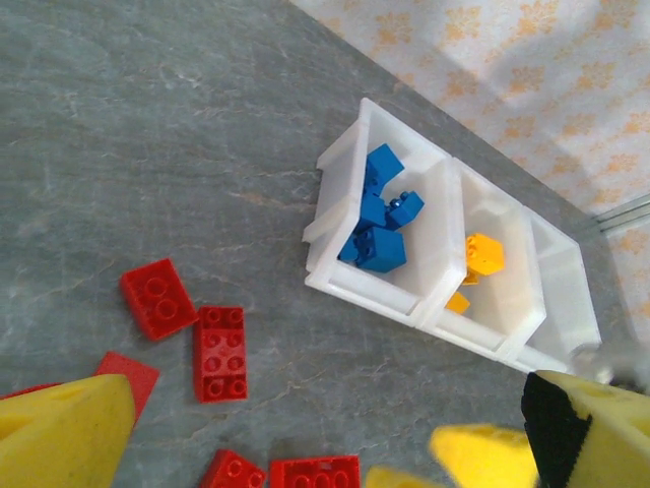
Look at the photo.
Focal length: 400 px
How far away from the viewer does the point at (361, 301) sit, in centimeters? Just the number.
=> 34.1
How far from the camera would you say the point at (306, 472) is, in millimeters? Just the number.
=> 273
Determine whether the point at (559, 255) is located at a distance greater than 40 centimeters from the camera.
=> yes
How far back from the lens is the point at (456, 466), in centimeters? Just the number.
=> 22.8
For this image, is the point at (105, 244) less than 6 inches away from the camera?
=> no
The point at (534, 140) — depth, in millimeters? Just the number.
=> 699
